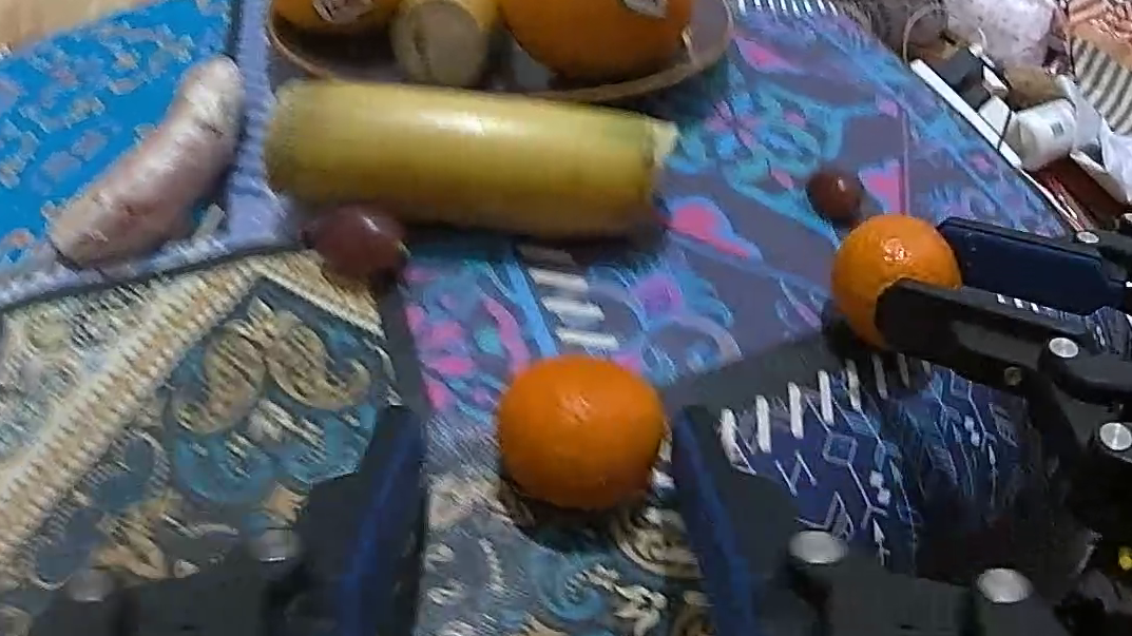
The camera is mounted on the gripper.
Say the pale sweet potato is blown rightward. Does it drift toward the middle or the edge of the image?
Options: the middle | the edge
the middle
To grab the long banana from the side while staying clear of the pale sweet potato, approach from its right or left side, camera's view?
Options: left | right
right
Suppose two copies of the patterned cloth at pixel 125,402 slid sideways at the same speed in opposite directions. Which way, left or right, is the one that exits the photo last going?
Options: left | right
right
If the wrist turned the camera toward the patterned cloth at pixel 125,402, would it be turning right or left?
Options: left | right
left
Taking the top-left corner as the origin, which would have the minimum y pixel coordinate, the long banana or the small orange at pixel 580,430?
Options: the long banana | the small orange
the long banana
